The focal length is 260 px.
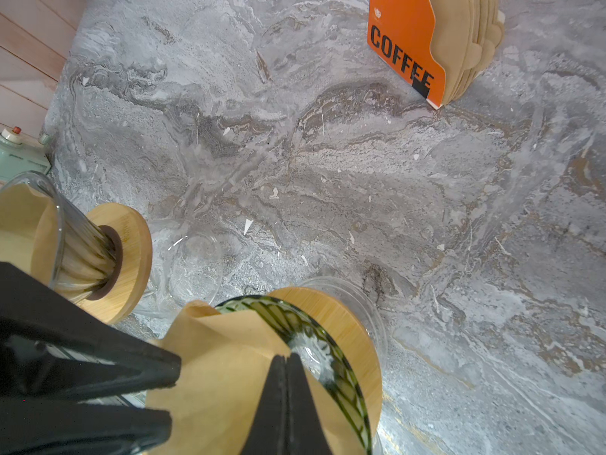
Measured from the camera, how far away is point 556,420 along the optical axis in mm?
204

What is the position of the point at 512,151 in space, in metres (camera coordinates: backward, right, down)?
(-0.239, 0.185, -0.064)

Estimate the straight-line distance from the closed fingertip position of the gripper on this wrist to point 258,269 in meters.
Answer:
0.20

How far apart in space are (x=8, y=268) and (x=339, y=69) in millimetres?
328

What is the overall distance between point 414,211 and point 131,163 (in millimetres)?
417

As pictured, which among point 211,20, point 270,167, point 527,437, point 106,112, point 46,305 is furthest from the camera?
point 106,112

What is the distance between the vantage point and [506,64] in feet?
0.83

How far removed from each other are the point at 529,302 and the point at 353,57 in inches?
11.23

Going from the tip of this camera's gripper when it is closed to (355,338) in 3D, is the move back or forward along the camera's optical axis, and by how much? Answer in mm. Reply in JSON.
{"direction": "forward", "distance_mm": 56}

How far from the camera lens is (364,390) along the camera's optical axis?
144mm

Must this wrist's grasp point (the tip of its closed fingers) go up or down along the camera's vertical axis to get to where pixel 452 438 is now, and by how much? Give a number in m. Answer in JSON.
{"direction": "down", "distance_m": 0.111}

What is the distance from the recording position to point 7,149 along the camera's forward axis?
39.7 cm

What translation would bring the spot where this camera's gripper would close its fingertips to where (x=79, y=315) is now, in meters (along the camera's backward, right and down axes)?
(0.002, -0.078, -0.017)

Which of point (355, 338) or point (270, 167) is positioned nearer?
point (355, 338)

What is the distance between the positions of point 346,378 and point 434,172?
0.22 m

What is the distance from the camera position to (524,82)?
0.806ft

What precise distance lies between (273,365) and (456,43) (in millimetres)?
269

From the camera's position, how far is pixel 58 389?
100 millimetres

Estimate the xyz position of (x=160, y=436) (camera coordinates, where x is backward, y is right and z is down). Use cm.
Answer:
(-9.1, -5.3, 7.2)

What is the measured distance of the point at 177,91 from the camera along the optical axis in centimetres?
38.4

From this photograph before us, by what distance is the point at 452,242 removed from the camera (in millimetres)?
241

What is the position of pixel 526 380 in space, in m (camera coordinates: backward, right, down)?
(-0.212, 0.172, 0.110)

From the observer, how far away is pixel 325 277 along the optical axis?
0.881 feet

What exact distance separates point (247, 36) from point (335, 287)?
0.35 m

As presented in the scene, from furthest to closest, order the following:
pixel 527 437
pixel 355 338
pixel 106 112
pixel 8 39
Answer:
1. pixel 8 39
2. pixel 106 112
3. pixel 527 437
4. pixel 355 338

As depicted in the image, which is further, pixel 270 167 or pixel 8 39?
pixel 8 39

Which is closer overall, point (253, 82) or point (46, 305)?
point (46, 305)
